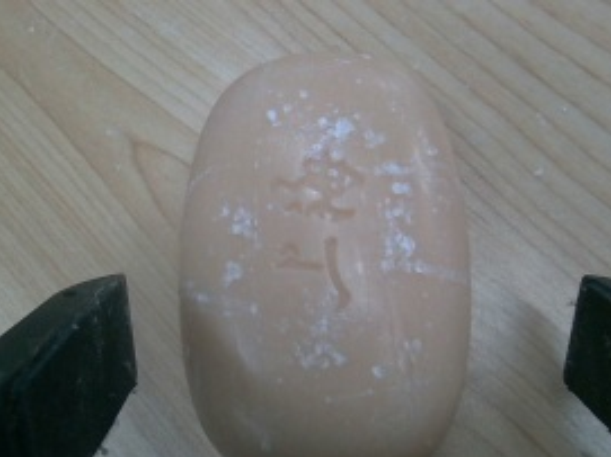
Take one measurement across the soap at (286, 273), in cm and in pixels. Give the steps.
Real size ≈ 5.4 cm
Edges: (181, 273), (467, 273)
Apparent size = 467 − 181 = 286 px
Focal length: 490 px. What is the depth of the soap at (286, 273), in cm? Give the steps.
Depth = focal length × real size ÷ apparent size = 490 × 5.4 ÷ 286 = 9.3 cm
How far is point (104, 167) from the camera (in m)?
0.127
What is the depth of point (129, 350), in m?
0.093
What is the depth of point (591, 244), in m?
0.110
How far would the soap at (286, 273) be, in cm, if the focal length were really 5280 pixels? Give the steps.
Depth = focal length × real size ÷ apparent size = 5280 × 5.4 ÷ 286 = 99.7 cm
